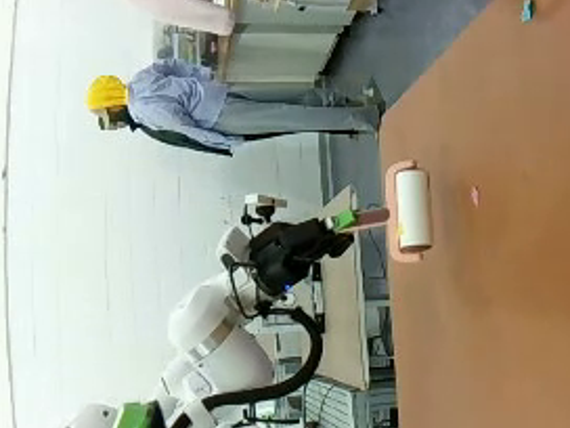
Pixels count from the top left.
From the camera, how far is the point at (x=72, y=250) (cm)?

386.1 centimeters

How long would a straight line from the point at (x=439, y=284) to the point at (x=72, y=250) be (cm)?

309.6 centimeters

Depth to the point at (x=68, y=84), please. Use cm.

402.5 centimeters

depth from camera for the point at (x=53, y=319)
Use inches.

148.5 inches

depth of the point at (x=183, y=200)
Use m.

4.017 meters

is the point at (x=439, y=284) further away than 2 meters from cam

no

